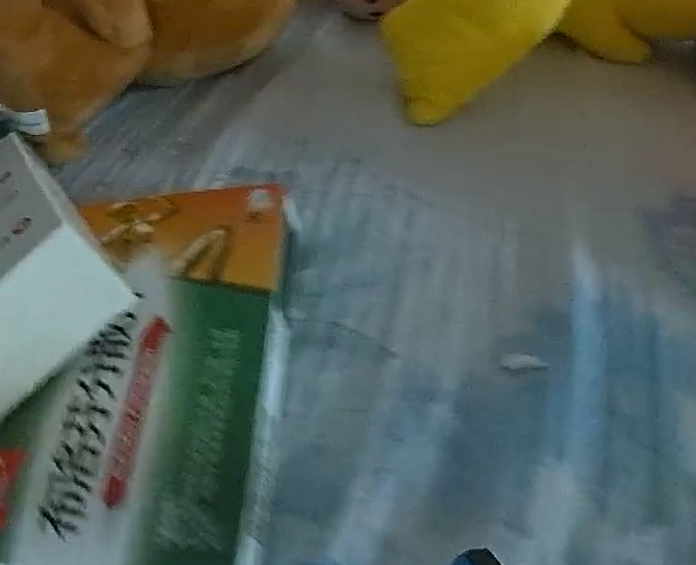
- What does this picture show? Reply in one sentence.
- A green, orange and white box with Chinese writing and a white box lie on a blue-grey patterned surface, with parts of brown and yellow plush toys behind them.
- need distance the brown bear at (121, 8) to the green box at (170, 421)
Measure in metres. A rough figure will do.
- approx. 0.17 meters
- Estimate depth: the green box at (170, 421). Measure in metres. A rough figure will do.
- approx. 0.14 meters
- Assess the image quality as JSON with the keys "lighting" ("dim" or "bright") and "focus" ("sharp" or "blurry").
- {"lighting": "dim", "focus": "blurry"}
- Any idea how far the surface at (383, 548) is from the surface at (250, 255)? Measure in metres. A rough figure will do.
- approx. 0.10 meters
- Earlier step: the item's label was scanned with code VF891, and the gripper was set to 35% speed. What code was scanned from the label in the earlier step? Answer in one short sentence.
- The scanned code was VF891.
